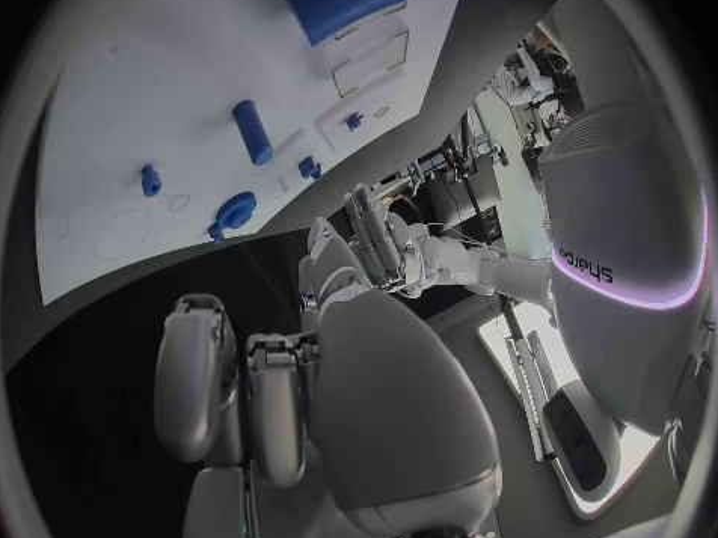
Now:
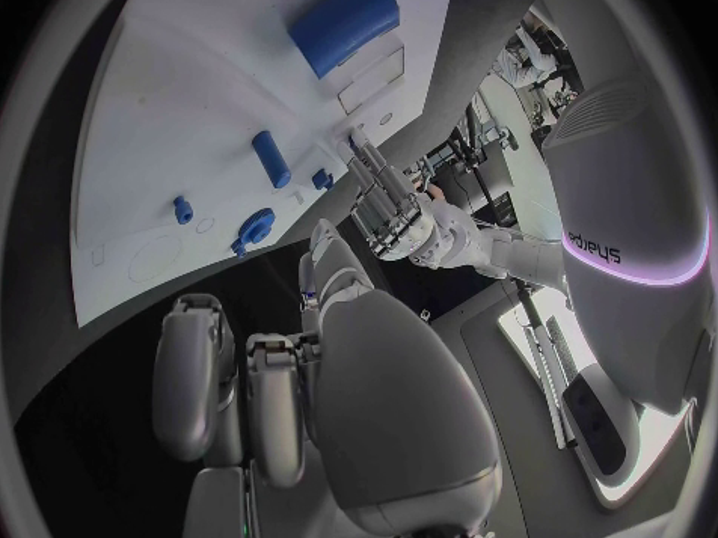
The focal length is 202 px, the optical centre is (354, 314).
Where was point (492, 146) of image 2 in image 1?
[483, 160]
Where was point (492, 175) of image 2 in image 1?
[481, 187]
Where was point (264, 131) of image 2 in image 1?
[247, 101]
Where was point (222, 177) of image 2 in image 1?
[198, 149]
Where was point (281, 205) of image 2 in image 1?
[264, 191]
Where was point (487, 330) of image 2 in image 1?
[467, 340]
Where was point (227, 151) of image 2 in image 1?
[204, 119]
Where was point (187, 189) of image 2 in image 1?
[159, 158]
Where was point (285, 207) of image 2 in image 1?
[268, 193]
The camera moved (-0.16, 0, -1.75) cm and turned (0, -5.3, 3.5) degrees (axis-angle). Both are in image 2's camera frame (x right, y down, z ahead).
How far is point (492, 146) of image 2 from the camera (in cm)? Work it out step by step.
In image 1: (483, 160)
Lens distortion: too large to triangulate
Depth by eye ≈ 132.4 cm
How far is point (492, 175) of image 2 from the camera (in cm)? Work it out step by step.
In image 1: (481, 187)
Lens distortion: too large to triangulate
Depth by eye ≈ 143.0 cm
